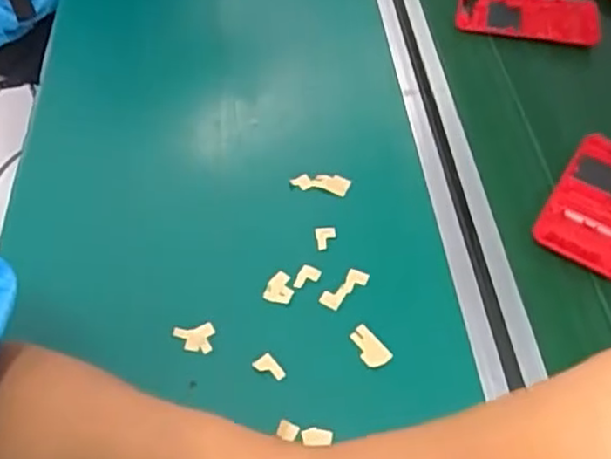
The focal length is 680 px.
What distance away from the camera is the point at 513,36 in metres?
0.596

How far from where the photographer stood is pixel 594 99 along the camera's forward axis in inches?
24.59

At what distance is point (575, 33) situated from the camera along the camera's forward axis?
1.945 feet

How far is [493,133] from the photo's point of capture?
2.271ft

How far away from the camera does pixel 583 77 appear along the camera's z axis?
60.7cm

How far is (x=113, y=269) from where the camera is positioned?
127.6cm

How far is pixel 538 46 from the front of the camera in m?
0.601
